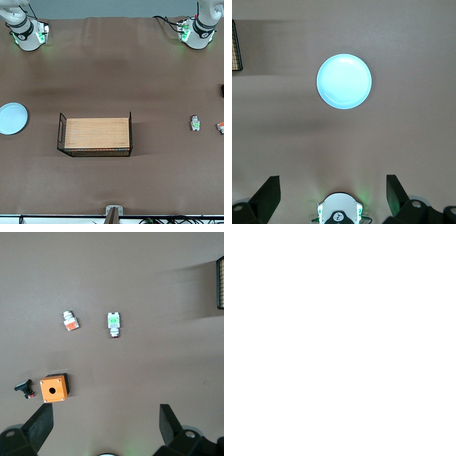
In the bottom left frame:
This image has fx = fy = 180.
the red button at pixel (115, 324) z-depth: 58.6 cm
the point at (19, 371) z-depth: 65.6 cm
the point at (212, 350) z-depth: 61.1 cm
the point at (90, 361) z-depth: 63.9 cm
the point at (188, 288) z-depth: 58.7 cm
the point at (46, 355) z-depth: 64.3 cm
